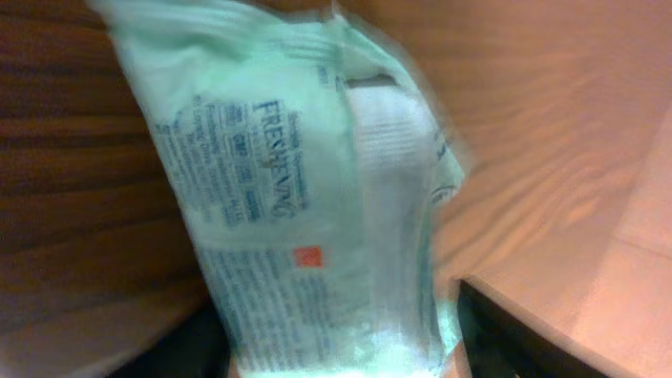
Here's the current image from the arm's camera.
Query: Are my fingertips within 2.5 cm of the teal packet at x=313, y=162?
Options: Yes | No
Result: No
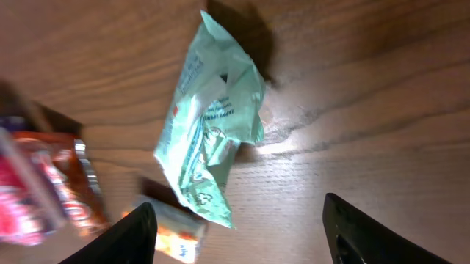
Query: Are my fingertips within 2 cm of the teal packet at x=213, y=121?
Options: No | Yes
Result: No
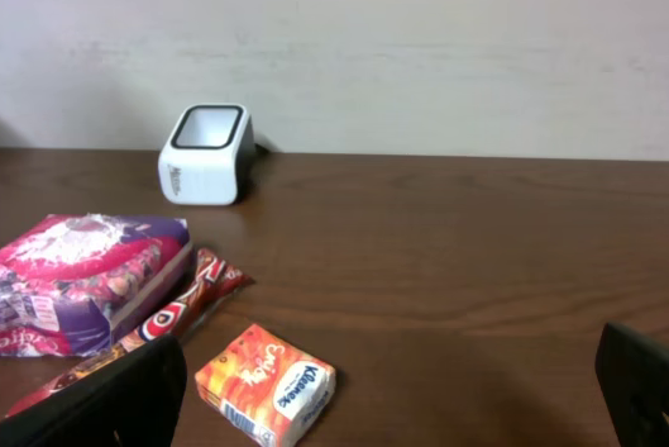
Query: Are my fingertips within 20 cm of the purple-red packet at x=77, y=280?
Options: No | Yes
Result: No
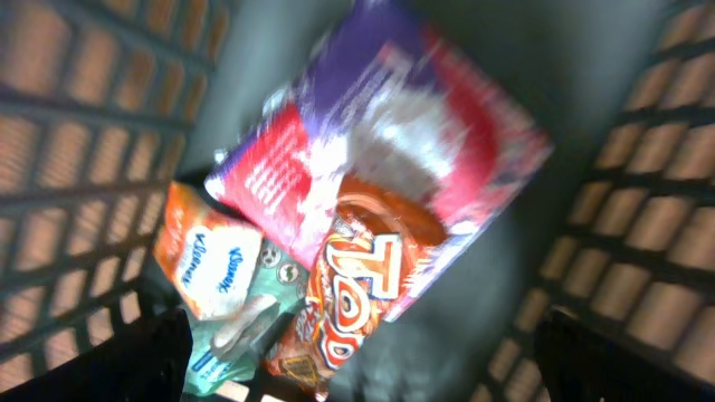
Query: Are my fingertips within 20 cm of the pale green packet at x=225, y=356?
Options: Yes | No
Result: Yes
